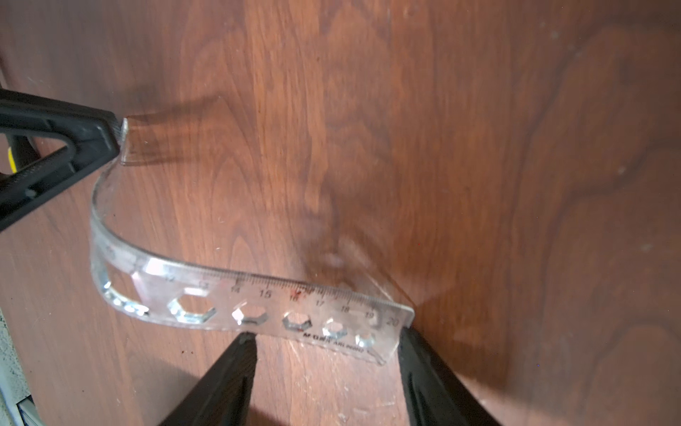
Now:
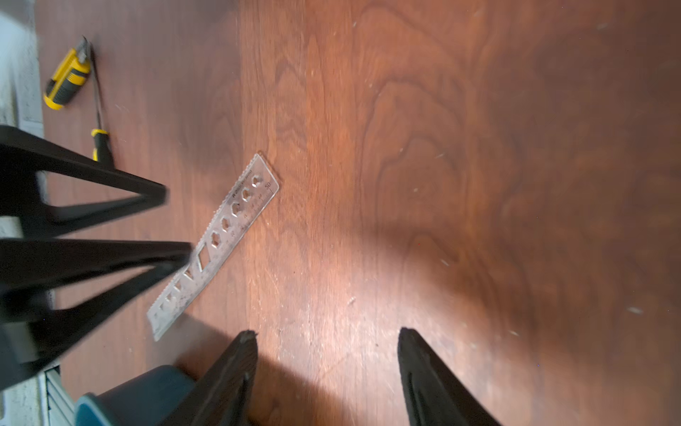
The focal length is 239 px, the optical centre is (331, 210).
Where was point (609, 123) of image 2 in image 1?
out of view
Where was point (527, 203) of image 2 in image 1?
out of view
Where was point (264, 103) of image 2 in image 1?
[298, 74]
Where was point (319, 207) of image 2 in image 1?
[415, 257]
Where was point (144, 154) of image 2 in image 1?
hidden
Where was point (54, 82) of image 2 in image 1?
out of view
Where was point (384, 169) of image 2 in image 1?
[568, 204]
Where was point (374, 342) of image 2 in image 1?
out of view
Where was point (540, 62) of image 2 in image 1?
out of view
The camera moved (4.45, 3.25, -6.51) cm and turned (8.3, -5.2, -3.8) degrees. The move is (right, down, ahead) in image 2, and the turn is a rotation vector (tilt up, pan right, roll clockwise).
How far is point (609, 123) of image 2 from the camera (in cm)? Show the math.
Same point in image 1: out of view, so can't triangulate
Depth by eye ~ 8.5 cm
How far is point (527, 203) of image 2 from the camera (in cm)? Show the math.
Same point in image 1: out of view, so can't triangulate
Depth by eye ~ 9.8 cm
